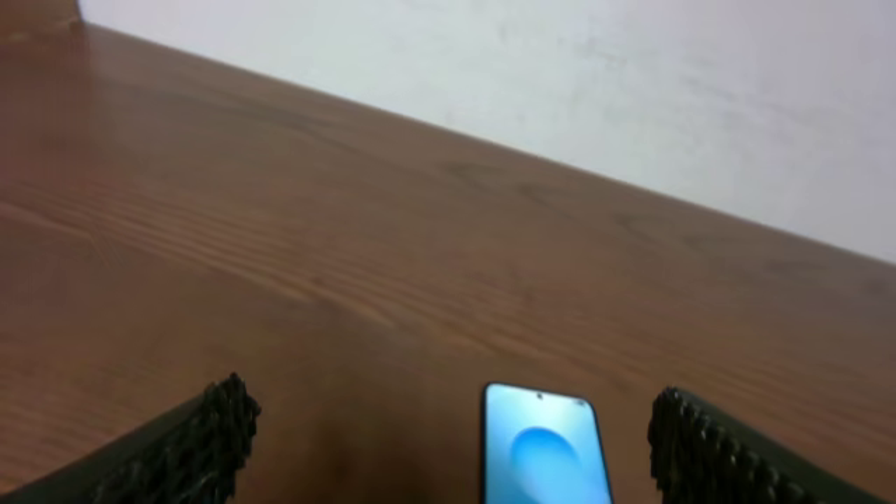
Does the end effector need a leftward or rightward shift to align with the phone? right
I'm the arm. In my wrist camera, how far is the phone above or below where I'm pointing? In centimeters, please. 14.7 centimetres down
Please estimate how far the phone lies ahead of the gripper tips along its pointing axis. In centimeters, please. 11.4 centimetres
